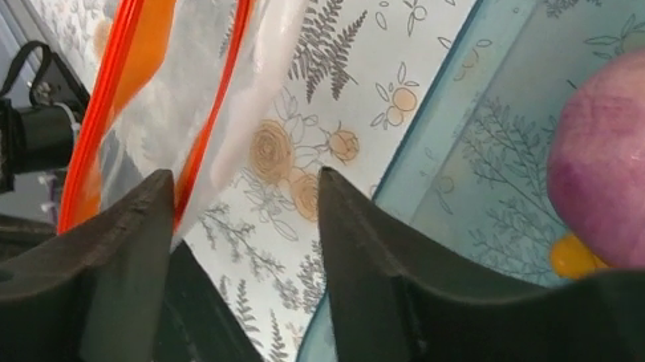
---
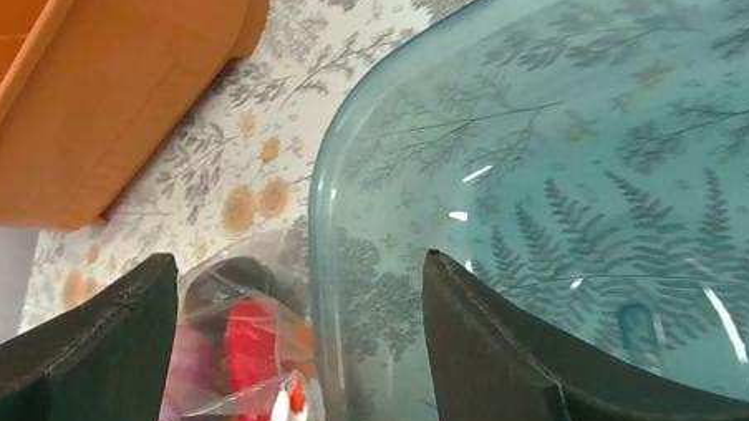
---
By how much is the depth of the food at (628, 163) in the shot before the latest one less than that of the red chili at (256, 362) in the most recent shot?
7.5 inches
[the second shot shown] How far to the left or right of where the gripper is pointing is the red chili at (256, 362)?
0.9 inches left
